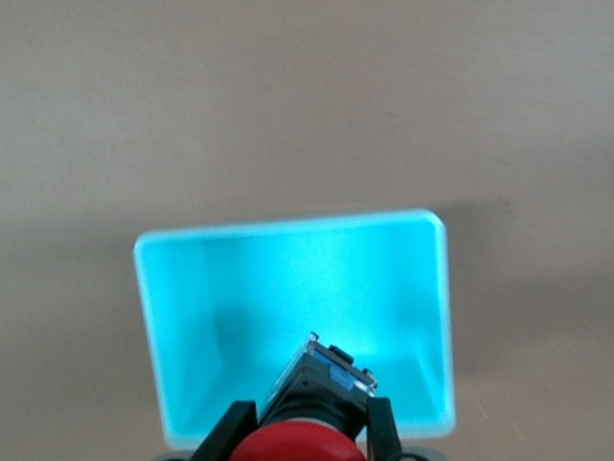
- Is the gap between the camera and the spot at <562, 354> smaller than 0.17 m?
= nope
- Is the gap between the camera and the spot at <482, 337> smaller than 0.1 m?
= nope
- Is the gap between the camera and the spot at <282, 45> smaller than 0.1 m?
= nope
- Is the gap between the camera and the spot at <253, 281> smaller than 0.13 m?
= nope
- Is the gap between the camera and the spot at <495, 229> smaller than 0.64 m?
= yep
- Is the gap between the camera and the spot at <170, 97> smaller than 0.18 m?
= nope
